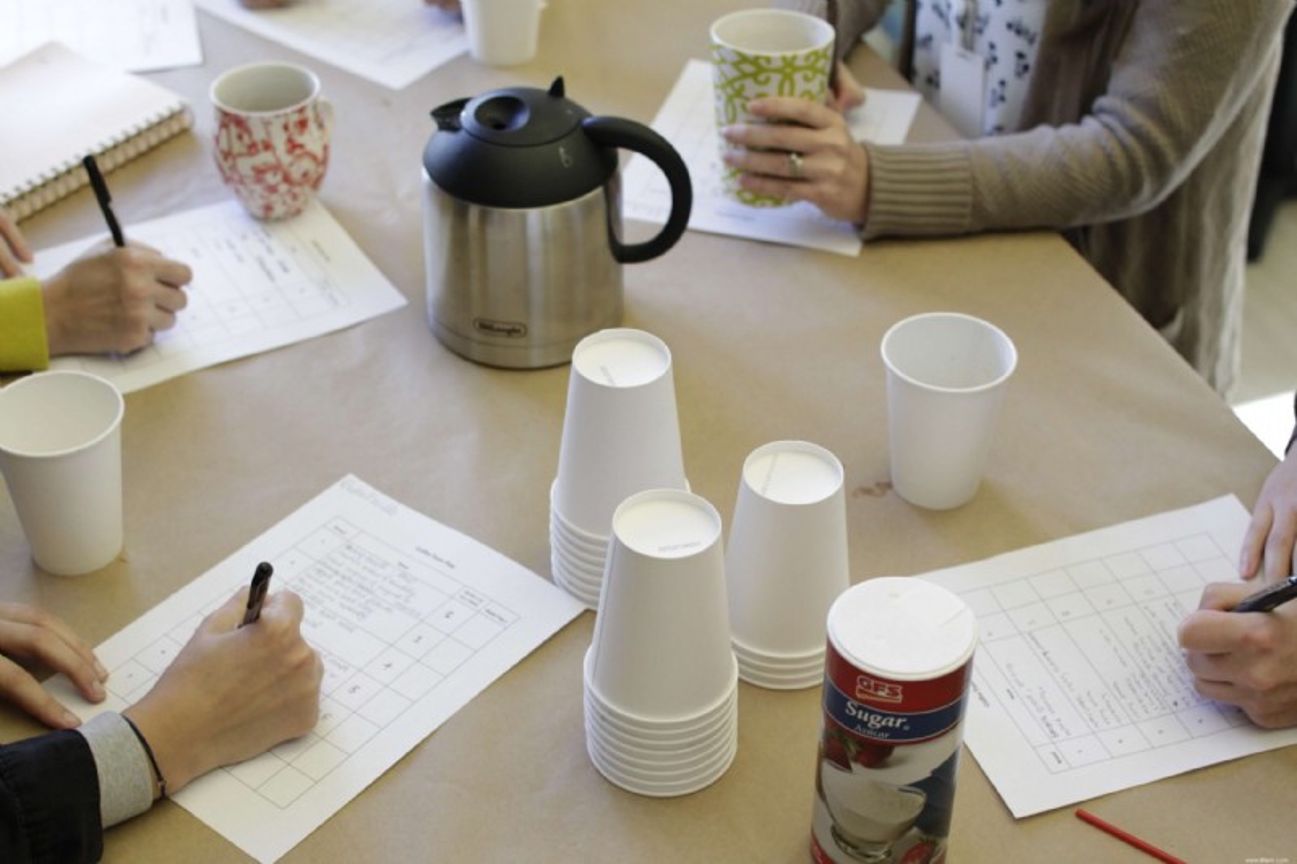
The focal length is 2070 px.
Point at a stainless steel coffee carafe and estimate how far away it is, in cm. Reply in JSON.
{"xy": [530, 224], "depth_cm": 124.7}
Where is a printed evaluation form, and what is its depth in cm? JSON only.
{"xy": [367, 641], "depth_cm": 111.3}
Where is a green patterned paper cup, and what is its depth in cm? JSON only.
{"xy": [766, 72], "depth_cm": 139.6}
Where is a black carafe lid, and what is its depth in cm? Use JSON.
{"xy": [516, 149], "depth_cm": 124.2}
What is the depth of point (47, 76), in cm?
152.9
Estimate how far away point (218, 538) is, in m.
1.179
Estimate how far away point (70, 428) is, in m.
1.175
